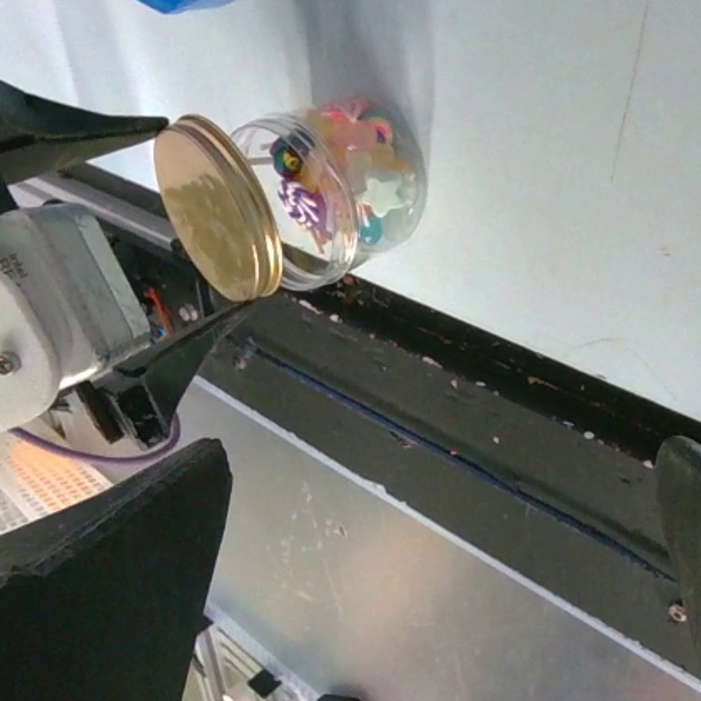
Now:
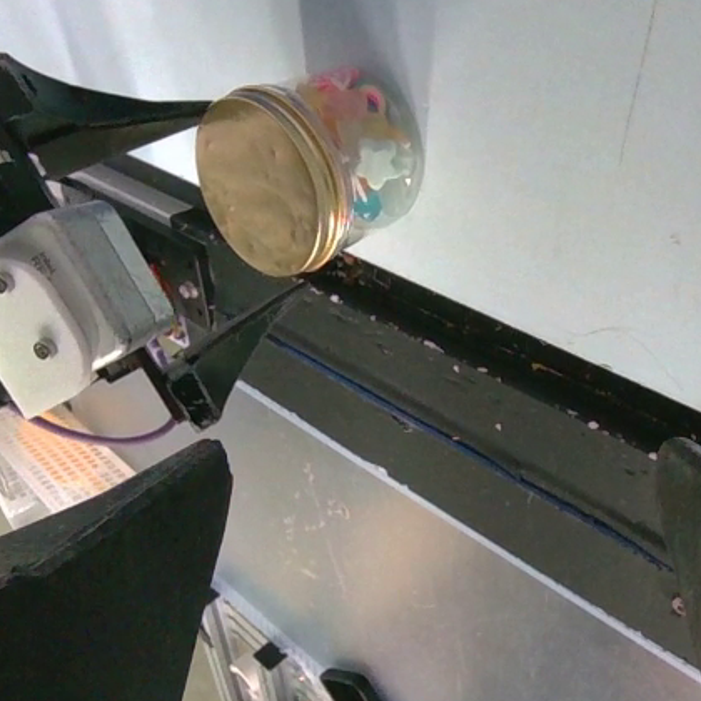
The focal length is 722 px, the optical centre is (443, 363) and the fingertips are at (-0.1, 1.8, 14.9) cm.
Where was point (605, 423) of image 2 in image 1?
[600, 432]
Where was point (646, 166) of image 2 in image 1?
[637, 182]
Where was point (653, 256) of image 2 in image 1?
[645, 268]
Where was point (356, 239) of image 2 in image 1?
[361, 261]
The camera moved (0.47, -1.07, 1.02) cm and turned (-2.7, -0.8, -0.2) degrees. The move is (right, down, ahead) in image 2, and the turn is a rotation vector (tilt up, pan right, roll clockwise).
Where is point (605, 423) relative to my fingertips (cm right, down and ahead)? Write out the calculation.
Match in image 1: (600, 432)
Lens distortion: small
With the camera's turn undone = (600, 432) rotated by (2.7, 0.8, 0.2) degrees = (610, 399)
Disparity in y = 399 - 423 = -24 px
Pixels from centre = 399 - 363 = 36 px
Depth = (focal length · move down - pixels from centre · move ahead) / disparity = (722 · (-1.07) - 36 · 1.02) / (-24) = (-772.54 - 36.72) / (-24) = -809.26 / (-24) = 33.7 cm
Right of the camera = (x - centre x) · depth / focal length = (605 - 443) · 33.7 / 722 = 7.6 cm
Down from the camera = (y - centre y) · depth / focal length = (423 - 363) · 33.7 / 722 = 2.8 cm
From the fingertips = (right, down, depth) - fingertips = (7.6, 2.8, 33.7) - (-0.1, 1.8, 14.9) = (7.7, 1.0, 18.8) cm
Would the fingertips close on that exact spot? no
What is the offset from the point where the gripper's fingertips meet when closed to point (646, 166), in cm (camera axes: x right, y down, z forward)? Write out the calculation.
Match in image 1: (637, 182)
Lens distortion: small
With the camera's turn undone = (637, 182) rotated by (2.7, 0.8, 0.2) degrees = (651, 145)
Disparity in y = 145 - 166 = -21 px
Pixels from centre = 145 - 363 = -218 px
Depth = (focal length · move down - pixels from centre · move ahead) / disparity = (722 · (-1.07) - (-218) · 1.02) / (-21) = (-772.54 - (-222.36)) / (-21) = -550.18 / (-21) = 26.2 cm
Right of the camera = (x - centre x) · depth / focal length = (646 - 443) · 26.2 / 722 = 7.4 cm
Down from the camera = (y - centre y) · depth / focal length = (166 - 363) · 26.2 / 722 = -7.1 cm
From the fingertips = (right, down, depth) - fingertips = (7.4, -7.1, 26.2) - (-0.1, 1.8, 14.9) = (7.5, -8.9, 11.3) cm
Would the fingertips close on that exact spot? no
